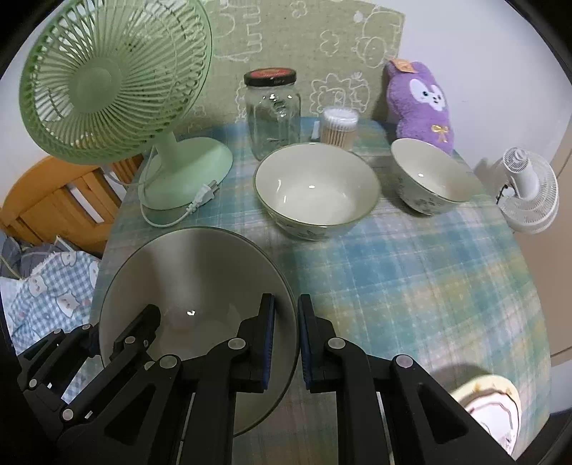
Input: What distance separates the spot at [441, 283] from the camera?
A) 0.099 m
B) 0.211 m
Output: B) 0.211 m
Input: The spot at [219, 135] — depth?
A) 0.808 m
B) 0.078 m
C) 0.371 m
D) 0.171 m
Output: C) 0.371 m
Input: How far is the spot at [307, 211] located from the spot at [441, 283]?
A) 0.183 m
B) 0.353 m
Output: A) 0.183 m
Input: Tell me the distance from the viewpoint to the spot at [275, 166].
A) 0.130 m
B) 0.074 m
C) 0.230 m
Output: C) 0.230 m
